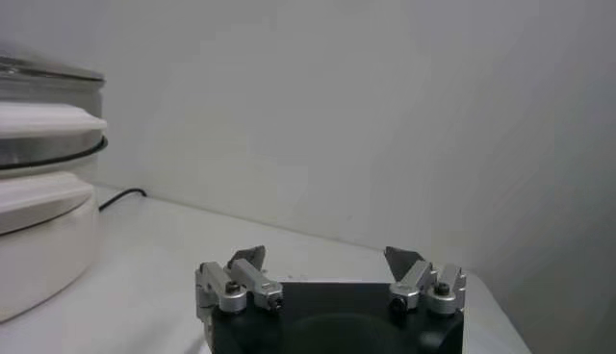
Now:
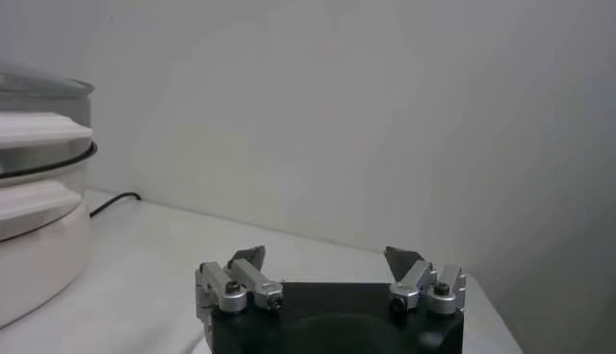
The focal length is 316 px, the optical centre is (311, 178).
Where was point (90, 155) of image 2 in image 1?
[101, 148]
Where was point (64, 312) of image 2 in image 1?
[73, 303]
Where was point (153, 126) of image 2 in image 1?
[160, 123]
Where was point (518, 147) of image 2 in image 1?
[523, 147]
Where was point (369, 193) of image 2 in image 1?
[374, 192]
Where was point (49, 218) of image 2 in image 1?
[64, 209]
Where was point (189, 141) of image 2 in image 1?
[195, 138]
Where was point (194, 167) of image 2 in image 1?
[201, 164]
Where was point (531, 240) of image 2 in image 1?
[536, 240]
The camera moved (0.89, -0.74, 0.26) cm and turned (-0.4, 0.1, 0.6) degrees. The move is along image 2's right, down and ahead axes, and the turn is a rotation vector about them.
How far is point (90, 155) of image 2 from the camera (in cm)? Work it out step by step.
Same point in image 1: (101, 148)
Lens distortion: small
Corrected for the turn = (101, 148) rotated by (0.4, -0.1, -0.6) degrees = (100, 148)
Shift in x = 100 - 90 = 10 px
Pixels from centre = 100 - 311 = -211 px
Depth = (focal length * move right - pixels from centre * move ahead) / shift = (316 * 0.89 - (-211) * 0.26) / 10 = (281.24 - (-54.86)) / 10 = 336.1 / 10 = 33.6 cm
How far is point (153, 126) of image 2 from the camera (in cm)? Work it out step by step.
Same point in image 1: (160, 123)
Lens distortion: small
Corrected for the turn = (160, 123) rotated by (0.4, -0.1, -0.6) degrees = (159, 122)
Shift in x = 159 - 153 = 6 px, too small to triangulate
Depth by eye: about 57.8 cm
